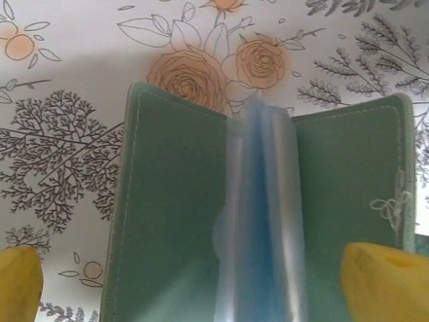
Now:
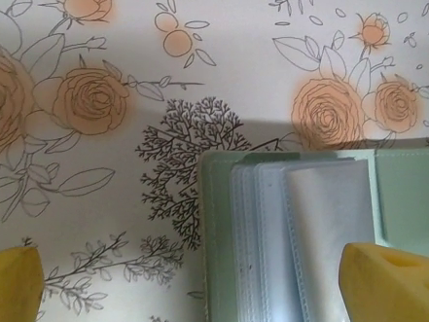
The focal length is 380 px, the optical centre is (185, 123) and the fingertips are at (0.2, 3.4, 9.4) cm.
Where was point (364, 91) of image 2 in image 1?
[222, 56]
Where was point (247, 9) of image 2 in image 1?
[87, 1]
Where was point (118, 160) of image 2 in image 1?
out of view
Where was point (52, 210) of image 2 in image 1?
out of view
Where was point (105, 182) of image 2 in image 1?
out of view
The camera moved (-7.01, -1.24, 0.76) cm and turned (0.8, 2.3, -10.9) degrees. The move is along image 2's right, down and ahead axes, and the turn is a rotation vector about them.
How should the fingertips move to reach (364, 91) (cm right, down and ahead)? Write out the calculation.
In image 1: (222, 56)
Lens distortion: small
Corrected for the turn = (222, 56) rotated by (-0.8, -2.3, 10.9) degrees = (218, 68)
Parallax in x = 218 − 364 = -146 px
Pixels from centre = 218 − 185 = 33 px
Depth = (focal length × move right − pixels from centre × move ahead) / parallax = (380 × (-7.01) − 33 × 0.76) / (-146) = (-2663.8 − 25.08) / (-146) = -2688.88 / (-146) = 18.4 cm
Right of the camera = (x − centre x) × depth / focal length = (364 − 185) × 18.4 / 380 = 8.7 cm
Down from the camera = (y − centre y) × depth / focal length = (91 − 123) × 18.4 / 380 = -1.5 cm
From the fingertips = (right, down, depth) − fingertips = (8.7, -1.5, 18.4) − (0.2, 3.4, 9.4) = (8.5, -4.9, 9.0) cm
If I closed now, would that point be between the fingertips? no
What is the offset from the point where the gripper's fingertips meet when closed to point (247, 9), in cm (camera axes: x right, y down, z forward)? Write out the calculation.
In image 1: (87, 1)
Lens distortion: small
Corrected for the turn = (87, 1) rotated by (-0.8, -2.3, 10.9) degrees = (96, -12)
Parallax in x = 96 − 247 = -151 px
Pixels from centre = 96 − 185 = -89 px
Depth = (focal length × move right − pixels from centre × move ahead) / parallax = (380 × (-7.01) − (-89) × 0.76) / (-151) = (-2663.8 − (-67.64)) / (-151) = -2596.16 / (-151) = 17.2 cm
Right of the camera = (x − centre x) × depth / focal length = (247 − 185) × 17.2 / 380 = 2.8 cm
Down from the camera = (y − centre y) × depth / focal length = (9 − 123) × 17.2 / 380 = -5.2 cm
From the fingertips = (right, down, depth) − fingertips = (2.8, -5.2, 17.2) − (0.2, 3.4, 9.4) = (2.6, -8.6, 7.8) cm
If I closed now, would that point be between the fingertips? no
